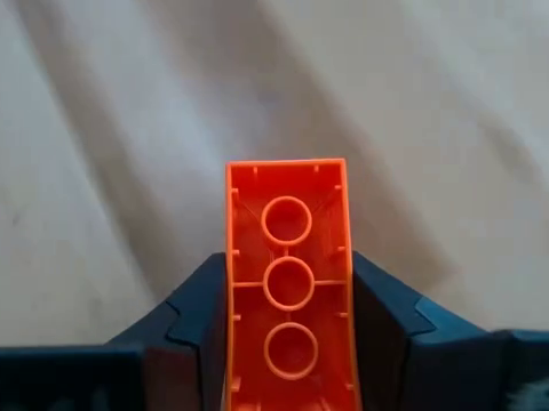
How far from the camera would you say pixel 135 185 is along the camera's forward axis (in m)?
0.125

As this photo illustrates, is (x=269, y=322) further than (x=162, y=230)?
No

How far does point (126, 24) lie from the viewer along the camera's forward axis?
0.462 ft

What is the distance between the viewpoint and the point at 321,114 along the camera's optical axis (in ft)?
0.430

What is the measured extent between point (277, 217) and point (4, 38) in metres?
0.138

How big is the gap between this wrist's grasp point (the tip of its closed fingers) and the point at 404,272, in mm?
39

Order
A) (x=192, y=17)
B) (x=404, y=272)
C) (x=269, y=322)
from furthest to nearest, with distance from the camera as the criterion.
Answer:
(x=192, y=17)
(x=404, y=272)
(x=269, y=322)

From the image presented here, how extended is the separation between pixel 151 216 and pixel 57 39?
8.5 centimetres

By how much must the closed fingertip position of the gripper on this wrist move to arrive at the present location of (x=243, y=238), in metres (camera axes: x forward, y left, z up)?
(-0.015, 0.010, 0.011)

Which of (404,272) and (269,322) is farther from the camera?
(404,272)

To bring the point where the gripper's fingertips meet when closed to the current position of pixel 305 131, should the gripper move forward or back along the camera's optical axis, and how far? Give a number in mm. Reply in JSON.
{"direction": "forward", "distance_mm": 20}

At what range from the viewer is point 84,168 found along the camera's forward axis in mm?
126

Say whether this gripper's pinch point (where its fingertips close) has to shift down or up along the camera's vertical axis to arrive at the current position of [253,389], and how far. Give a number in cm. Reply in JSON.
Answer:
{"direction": "down", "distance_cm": 2.3}

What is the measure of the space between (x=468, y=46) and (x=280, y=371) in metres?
0.129

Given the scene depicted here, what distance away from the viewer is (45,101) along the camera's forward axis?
133 mm

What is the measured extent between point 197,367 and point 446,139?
0.108 metres

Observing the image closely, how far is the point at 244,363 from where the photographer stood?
0.084 m

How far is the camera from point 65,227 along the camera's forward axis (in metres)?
0.121

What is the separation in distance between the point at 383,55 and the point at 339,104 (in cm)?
2.6

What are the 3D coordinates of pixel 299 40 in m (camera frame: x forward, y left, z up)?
(0.138, -0.009, 0.061)

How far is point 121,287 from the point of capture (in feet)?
0.381

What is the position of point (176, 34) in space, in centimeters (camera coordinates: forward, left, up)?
(13.9, 3.8, 6.6)

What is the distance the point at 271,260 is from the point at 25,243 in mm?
89

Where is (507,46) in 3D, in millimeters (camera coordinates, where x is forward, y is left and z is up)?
(137, -82, 57)

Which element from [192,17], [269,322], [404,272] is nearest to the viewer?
[269,322]

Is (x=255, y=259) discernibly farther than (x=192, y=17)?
No

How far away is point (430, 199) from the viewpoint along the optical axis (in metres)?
0.124
